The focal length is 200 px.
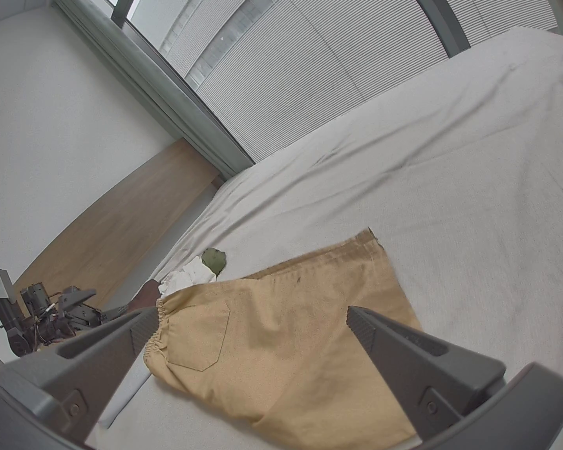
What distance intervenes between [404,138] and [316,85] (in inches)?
29.70

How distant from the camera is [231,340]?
0.945 ft

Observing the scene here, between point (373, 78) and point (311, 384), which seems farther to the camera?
point (373, 78)

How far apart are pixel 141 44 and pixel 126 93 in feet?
1.20

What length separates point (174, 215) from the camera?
1.09 m

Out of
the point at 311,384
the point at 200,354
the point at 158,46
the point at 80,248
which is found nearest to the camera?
the point at 311,384

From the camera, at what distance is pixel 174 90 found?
100.0cm

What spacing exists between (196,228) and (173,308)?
2.107 ft

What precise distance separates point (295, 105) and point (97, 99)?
1.29 meters

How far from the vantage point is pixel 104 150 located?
34.38 inches

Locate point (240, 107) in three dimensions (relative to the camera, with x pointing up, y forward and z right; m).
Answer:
(0.735, 1.137, -0.239)

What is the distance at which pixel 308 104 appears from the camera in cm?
101.0

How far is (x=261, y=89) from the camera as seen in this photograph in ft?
3.37

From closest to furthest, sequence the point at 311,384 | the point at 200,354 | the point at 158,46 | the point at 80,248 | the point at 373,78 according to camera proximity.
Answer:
the point at 311,384, the point at 200,354, the point at 80,248, the point at 373,78, the point at 158,46

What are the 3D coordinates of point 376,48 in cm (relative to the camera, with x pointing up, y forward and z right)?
(80.6, 72.3, 48.1)

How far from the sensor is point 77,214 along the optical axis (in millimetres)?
721

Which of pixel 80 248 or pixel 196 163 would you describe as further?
pixel 196 163

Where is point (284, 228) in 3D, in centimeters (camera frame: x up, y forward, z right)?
(-0.8, 47.4, 0.7)

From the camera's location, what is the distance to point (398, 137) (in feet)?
1.40

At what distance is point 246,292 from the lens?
1.120 ft

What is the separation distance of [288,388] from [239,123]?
1.35 meters

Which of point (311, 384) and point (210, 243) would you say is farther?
point (210, 243)

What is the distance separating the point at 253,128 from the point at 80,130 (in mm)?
1092
